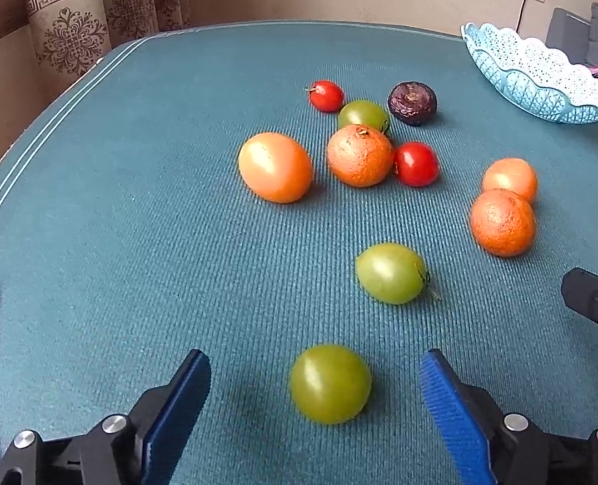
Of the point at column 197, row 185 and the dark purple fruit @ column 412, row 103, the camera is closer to the point at column 197, row 185.
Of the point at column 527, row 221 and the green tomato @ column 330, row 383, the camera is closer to the green tomato @ column 330, row 383.
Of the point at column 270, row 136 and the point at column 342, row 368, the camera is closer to the point at column 342, row 368.
